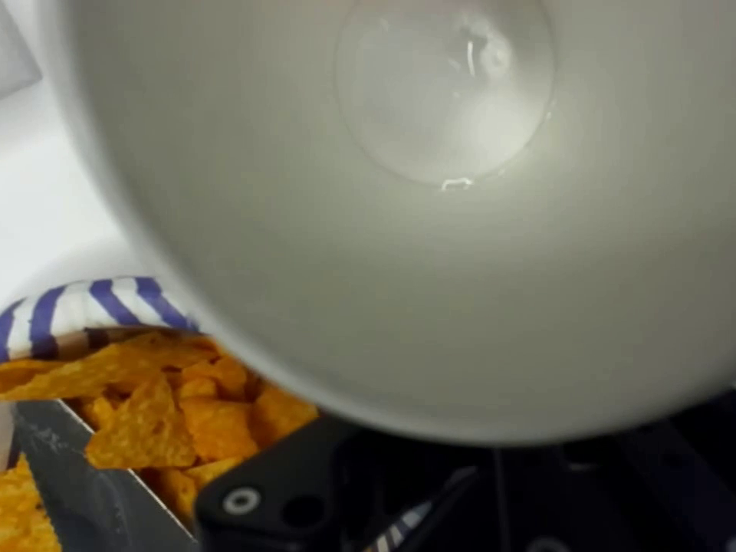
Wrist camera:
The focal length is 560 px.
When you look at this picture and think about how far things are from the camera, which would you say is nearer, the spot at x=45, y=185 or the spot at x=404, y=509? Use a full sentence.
Of the spot at x=45, y=185 and the spot at x=404, y=509, the camera is closer to the spot at x=404, y=509.
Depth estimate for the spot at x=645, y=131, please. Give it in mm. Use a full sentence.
In camera coordinates, the spot at x=645, y=131 has a depth of 107mm.
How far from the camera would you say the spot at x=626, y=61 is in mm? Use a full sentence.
Looking through the camera, the spot at x=626, y=61 is about 121mm away.
